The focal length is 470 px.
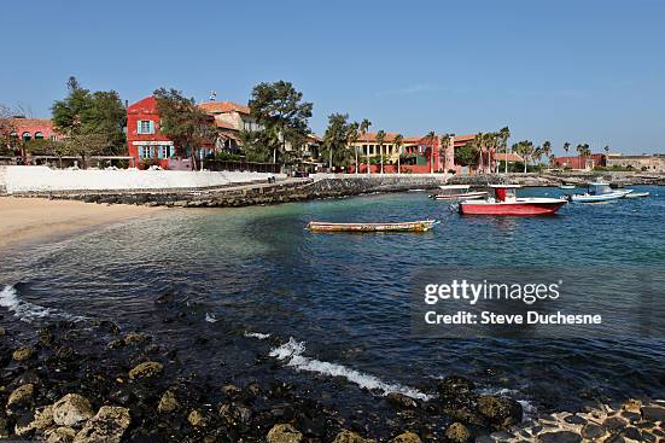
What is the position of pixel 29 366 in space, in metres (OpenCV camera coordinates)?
(-7.41, 3.55, 11.81)

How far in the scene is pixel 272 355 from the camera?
12.7 m

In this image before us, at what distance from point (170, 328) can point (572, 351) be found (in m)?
11.6

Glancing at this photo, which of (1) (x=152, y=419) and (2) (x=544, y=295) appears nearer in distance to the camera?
(1) (x=152, y=419)

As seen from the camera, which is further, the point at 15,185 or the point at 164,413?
the point at 15,185

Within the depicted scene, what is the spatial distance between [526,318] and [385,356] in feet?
20.0

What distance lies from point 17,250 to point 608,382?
101 ft

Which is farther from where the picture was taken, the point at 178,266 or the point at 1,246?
the point at 1,246

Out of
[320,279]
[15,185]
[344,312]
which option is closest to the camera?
[344,312]

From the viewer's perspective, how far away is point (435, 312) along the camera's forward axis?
54.9ft

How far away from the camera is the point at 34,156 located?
72394mm

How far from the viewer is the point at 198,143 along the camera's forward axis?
72.5 meters

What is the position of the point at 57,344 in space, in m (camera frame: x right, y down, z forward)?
(-7.61, 3.41, 13.32)

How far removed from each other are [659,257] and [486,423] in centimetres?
2306

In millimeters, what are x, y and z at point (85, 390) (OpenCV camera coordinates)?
(-5423, 3707, 10548)

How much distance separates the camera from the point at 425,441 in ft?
27.4

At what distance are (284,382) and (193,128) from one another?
64271mm

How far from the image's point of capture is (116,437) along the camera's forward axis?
8446mm

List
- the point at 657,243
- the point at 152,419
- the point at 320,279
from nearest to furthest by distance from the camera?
the point at 152,419, the point at 320,279, the point at 657,243

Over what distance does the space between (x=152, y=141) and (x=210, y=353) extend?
68557 mm

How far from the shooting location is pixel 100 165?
74.3 m

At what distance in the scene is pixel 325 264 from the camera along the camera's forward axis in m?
25.0

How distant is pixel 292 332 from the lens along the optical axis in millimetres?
14523
